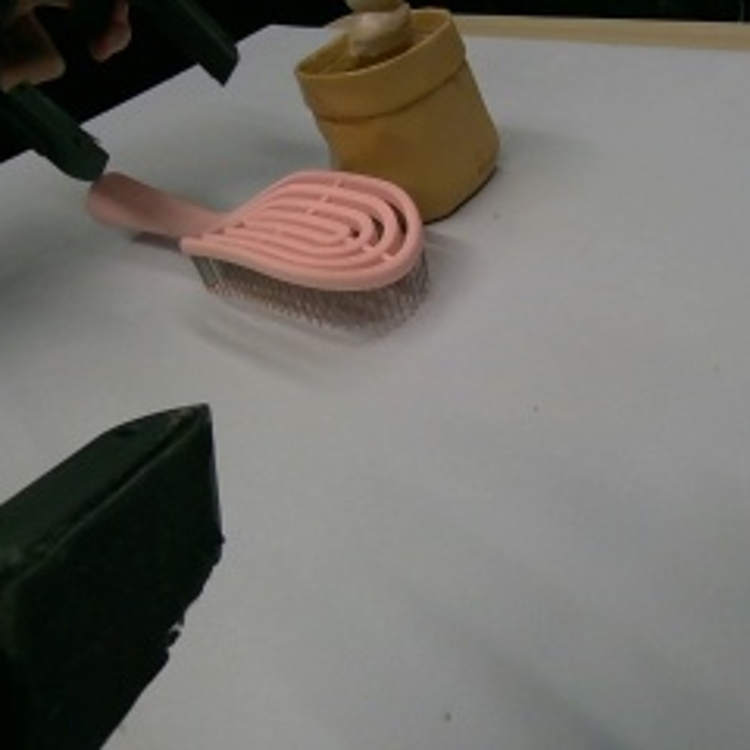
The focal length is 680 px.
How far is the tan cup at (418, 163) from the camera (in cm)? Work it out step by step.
Real size ≈ 7.2 cm
Edge pixels: (381, 64), (438, 217)
Size in pixels = sqrt((438 - 381)^2 + (217 - 64)^2) = 163 px
Distance from the camera = focal length * real size / size in pixels = 680 * 7.2 / 163 = 30.0 cm
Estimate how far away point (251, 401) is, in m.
0.264
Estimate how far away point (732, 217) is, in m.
0.281
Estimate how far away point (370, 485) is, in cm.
22.1
